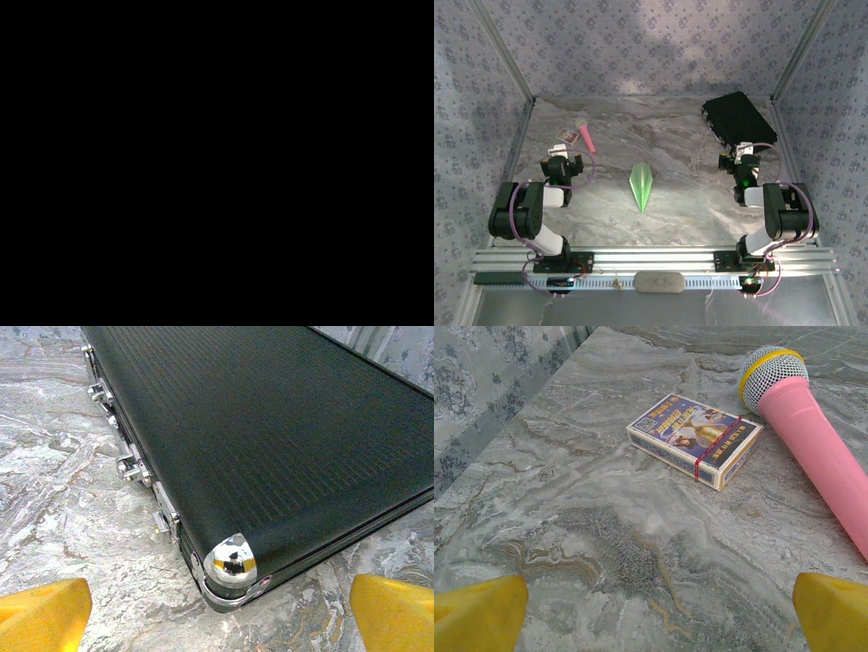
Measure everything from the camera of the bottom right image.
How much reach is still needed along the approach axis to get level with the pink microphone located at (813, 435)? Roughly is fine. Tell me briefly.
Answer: Roughly 10 cm ahead of the tips.
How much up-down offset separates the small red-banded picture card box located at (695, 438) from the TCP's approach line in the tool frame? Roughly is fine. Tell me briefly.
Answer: Around 2 cm up, I think.
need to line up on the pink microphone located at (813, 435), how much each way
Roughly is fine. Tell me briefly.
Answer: Translate 10 cm right and 3 cm up.
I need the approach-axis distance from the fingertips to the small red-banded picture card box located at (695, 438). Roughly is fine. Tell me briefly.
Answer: Around 13 cm forward.
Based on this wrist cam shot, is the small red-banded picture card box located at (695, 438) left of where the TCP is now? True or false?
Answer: False.
